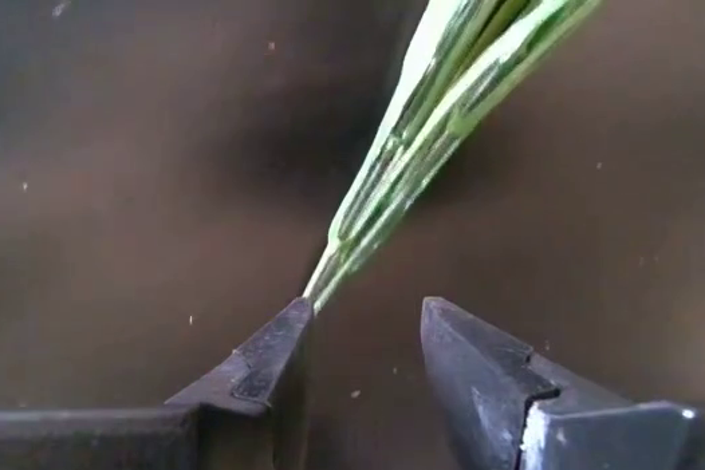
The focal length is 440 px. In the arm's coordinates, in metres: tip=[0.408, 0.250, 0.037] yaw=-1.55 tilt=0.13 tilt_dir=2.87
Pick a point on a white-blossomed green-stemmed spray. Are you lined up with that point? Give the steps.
White-blossomed green-stemmed spray: pixel (484, 39)
Where the gripper would land: (373, 254)
Gap right in the image ≈ 0.024 m
Gap up in the image ≈ 0.062 m
Image right, in the arm's axes = (cos(yaw), sin(yaw)) = (cos(-1.55), sin(-1.55)) = (0.021, -1.000)
Image up, in the arm's axes = (-sin(yaw), cos(yaw)) = (1.000, 0.021)
Move = gap right × image right + gap up × image up = 0.024 × (0.021, -1.000) + 0.062 × (1.000, 0.021) = (0.063, -0.023) m
New position = tip + move = (0.408, 0.250) + (0.063, -0.023) = (0.471, 0.227) m
Length of the move = √(0.063² + (-0.023)²) = 0.067 m
Lined up (within 0.02 m)? 0.067 ≥ 0.02, so no
